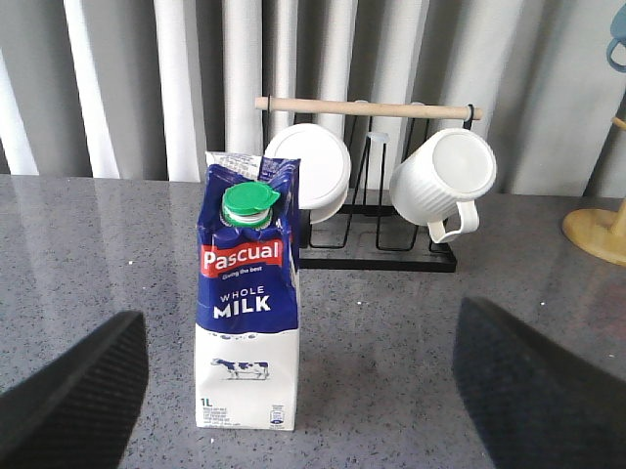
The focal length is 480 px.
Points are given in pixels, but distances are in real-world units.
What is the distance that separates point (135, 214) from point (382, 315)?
341 millimetres

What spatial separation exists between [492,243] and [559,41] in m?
0.289

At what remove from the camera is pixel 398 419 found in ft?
1.268

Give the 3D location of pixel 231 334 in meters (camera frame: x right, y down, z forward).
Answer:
(-0.052, 0.077, 0.304)

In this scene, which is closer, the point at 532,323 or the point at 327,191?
the point at 327,191

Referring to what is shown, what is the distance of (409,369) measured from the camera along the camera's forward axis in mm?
431

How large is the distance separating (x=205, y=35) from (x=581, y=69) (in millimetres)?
502

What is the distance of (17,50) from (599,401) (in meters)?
0.698

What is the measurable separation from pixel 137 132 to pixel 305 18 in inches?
10.83

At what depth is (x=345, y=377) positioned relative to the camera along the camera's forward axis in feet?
1.374

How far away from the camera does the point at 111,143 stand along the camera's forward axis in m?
0.647

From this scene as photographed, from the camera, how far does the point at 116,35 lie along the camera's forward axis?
59.3 cm

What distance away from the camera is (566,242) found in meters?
0.629

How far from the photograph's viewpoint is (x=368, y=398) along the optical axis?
40.2 cm

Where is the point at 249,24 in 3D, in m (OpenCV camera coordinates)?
(-0.079, -0.233, 0.596)

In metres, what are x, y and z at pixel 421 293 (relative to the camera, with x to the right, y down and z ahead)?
(0.117, 0.088, 0.522)

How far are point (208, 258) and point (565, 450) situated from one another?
0.231m

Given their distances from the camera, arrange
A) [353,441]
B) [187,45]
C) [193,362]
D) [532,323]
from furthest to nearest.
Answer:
[187,45] → [532,323] → [193,362] → [353,441]

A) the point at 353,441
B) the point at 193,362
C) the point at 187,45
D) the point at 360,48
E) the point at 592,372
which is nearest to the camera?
the point at 592,372

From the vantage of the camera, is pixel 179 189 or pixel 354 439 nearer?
pixel 354 439

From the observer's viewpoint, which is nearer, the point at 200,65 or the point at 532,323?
the point at 532,323

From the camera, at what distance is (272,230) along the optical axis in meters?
0.284

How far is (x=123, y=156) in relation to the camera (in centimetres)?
66.7
